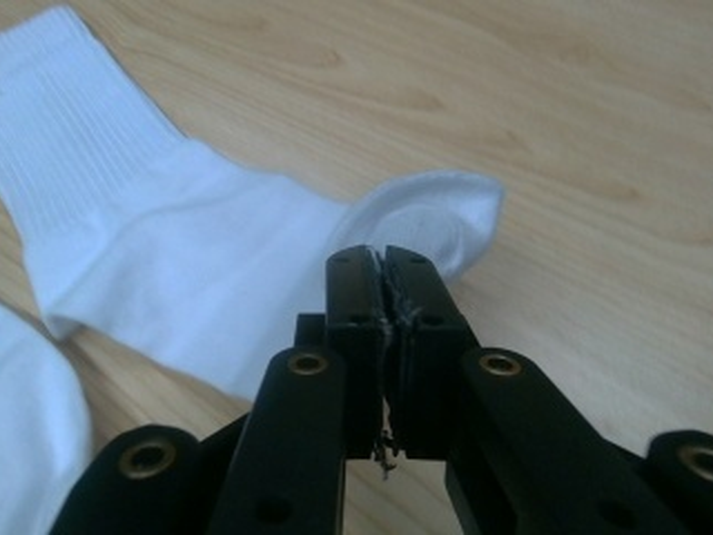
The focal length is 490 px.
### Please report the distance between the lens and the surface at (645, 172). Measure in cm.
That's 19.8 cm.

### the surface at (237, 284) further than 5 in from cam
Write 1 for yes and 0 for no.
1

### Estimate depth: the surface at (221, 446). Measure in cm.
6.5 cm from the camera.

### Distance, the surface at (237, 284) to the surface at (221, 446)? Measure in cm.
Looks like 11.1 cm.

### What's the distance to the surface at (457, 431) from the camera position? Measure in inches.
That's 3.0 in.

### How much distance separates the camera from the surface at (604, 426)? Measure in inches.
I'd estimate 6.2 in.

